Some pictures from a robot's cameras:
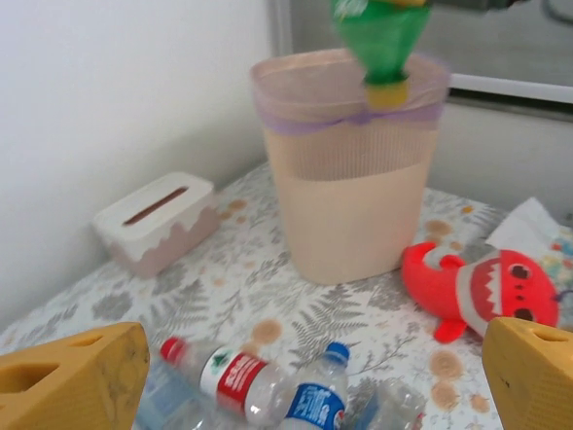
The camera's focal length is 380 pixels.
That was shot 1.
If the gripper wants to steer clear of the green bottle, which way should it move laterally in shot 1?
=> Left
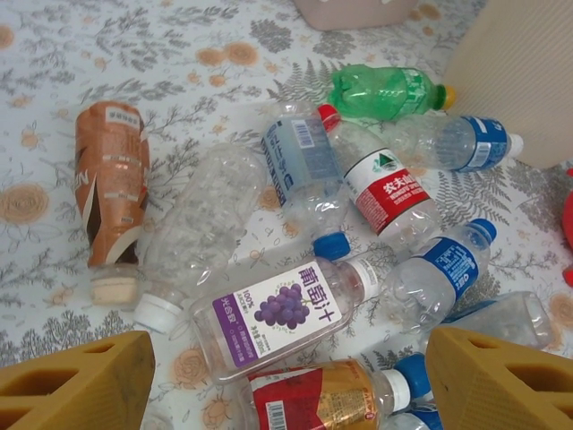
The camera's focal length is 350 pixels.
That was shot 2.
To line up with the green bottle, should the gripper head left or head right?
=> Right
